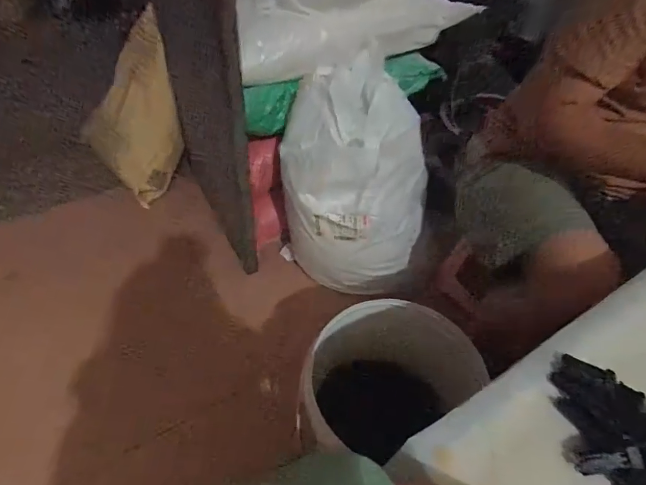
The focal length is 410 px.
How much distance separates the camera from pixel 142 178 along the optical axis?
122.4 cm

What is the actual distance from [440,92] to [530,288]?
0.743 m

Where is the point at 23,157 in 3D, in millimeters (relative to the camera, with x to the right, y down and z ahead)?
(-735, -209, 1003)

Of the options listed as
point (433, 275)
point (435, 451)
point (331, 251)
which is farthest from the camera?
point (433, 275)

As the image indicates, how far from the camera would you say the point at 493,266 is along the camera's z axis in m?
0.813

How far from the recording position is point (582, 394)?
36.5 centimetres

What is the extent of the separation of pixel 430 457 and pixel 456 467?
22 mm

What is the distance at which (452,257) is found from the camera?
3.492 ft

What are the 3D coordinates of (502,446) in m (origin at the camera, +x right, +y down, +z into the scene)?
(0.151, 0.172, 0.343)

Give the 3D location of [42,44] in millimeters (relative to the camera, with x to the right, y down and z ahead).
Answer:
(-698, -493, 1015)

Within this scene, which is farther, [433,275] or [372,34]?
[433,275]

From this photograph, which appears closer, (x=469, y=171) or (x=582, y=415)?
(x=582, y=415)

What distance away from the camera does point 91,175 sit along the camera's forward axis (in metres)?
1.161

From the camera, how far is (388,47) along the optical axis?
95.6 centimetres

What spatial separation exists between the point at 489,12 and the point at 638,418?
1.122m

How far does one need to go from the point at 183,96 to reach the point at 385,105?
24.10 inches

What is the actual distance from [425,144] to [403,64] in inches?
13.03

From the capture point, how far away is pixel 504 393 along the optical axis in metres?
0.365

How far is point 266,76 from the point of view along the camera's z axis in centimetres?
85.9

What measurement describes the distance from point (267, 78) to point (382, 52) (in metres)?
0.290

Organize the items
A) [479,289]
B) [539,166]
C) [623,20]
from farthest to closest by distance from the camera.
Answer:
[479,289] → [539,166] → [623,20]

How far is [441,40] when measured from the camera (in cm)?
122.2

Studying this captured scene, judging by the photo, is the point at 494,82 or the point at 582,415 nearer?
the point at 582,415
